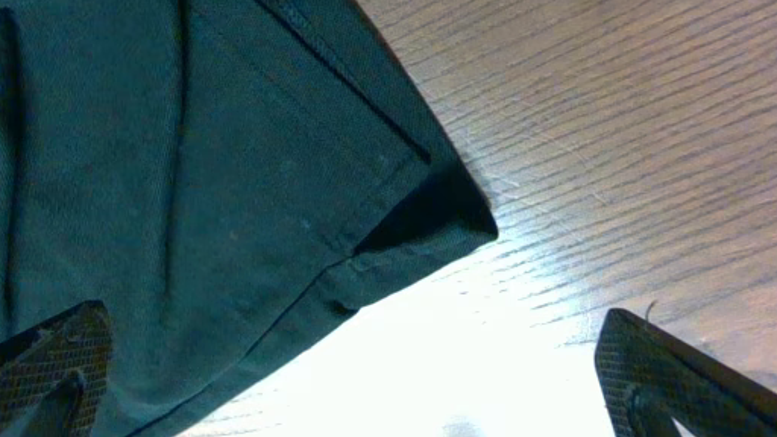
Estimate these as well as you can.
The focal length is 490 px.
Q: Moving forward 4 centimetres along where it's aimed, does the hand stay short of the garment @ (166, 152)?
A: yes
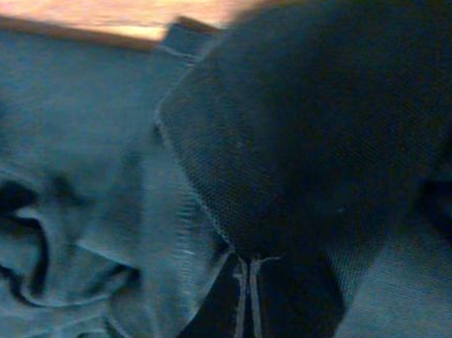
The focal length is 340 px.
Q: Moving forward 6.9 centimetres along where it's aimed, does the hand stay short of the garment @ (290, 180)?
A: no
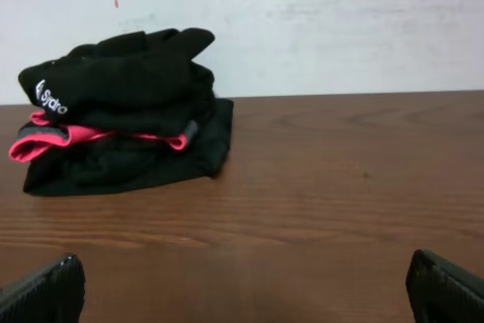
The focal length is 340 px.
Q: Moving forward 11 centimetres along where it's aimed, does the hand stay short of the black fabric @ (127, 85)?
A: yes
